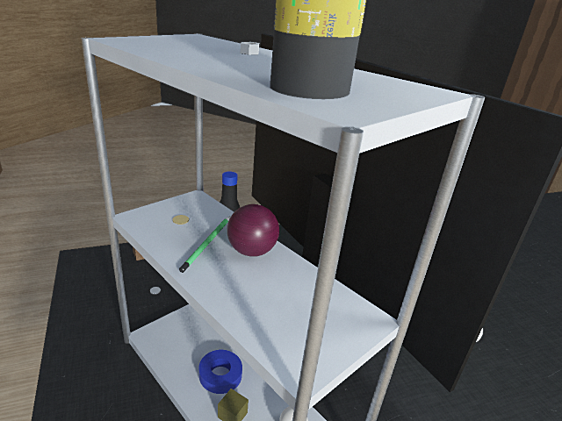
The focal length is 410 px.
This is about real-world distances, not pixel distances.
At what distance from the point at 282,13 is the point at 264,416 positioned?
21.20 inches

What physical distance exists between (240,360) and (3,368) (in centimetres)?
136.8

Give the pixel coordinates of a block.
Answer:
(233,407)

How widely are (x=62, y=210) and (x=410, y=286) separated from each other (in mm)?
2616

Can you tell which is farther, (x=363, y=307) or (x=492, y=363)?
(x=492, y=363)

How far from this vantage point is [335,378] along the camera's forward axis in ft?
1.23

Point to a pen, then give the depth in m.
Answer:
[203,246], 0.521 m

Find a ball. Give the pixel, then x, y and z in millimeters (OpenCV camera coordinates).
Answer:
(253, 230), at (-33, 23, 483)

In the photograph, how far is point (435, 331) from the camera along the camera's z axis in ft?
1.86

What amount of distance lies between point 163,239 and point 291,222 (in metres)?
0.37

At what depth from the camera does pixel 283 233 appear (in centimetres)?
105.6

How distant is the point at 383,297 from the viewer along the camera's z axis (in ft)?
2.13

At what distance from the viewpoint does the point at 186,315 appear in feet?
2.46

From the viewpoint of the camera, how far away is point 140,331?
2.301ft

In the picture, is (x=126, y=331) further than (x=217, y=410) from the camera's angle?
Yes

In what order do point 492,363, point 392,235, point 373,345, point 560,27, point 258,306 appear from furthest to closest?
point 560,27 > point 492,363 > point 392,235 > point 258,306 > point 373,345

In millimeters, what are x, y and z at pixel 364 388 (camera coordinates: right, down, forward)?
(135, 290, 672)

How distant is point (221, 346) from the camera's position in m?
0.69

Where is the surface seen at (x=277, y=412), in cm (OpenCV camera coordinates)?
(-0.5, 29.8, 60.0)

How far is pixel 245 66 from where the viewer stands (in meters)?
0.37
